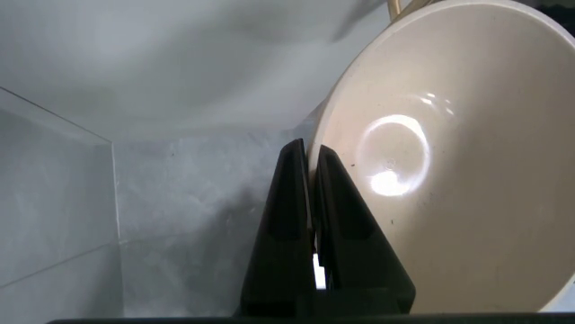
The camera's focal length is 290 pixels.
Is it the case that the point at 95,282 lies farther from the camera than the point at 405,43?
Yes
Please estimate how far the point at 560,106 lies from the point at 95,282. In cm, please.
Roughly 70.7 cm
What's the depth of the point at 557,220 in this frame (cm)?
Roughly 15.9 cm
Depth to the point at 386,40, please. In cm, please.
Roughly 13.4 cm
